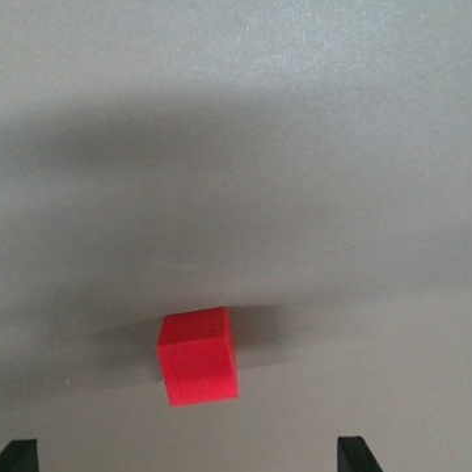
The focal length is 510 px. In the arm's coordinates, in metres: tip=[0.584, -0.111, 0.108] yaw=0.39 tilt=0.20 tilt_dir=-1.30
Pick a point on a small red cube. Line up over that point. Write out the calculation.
Small red cube: pixel (197, 355)
Where the gripper would land: (203, 323)
Offset right in the picture ≈ -0.002 m
Offset up in the picture ≈ -0.012 m
Picture right, in the arm's axes = (cos(yaw), sin(yaw)) = (cos(0.39), sin(0.39)) = (0.925, 0.380)
Picture up, in the arm's axes = (-sin(yaw), cos(yaw)) = (-0.380, 0.925)
Move = offset right × picture right + offset up × picture up = -0.002 × (0.925, 0.380) + (-0.012) × (-0.380, 0.925) = (0.003, -0.012) m
New position = tip + move = (0.584, -0.111) + (0.003, -0.012) = (0.587, -0.123) m
Length of the move = √(0.003² + (-0.012)²) = 0.012 m
Lined up before moving (within 0.02 m)? 0.012 < 0.02, so yes
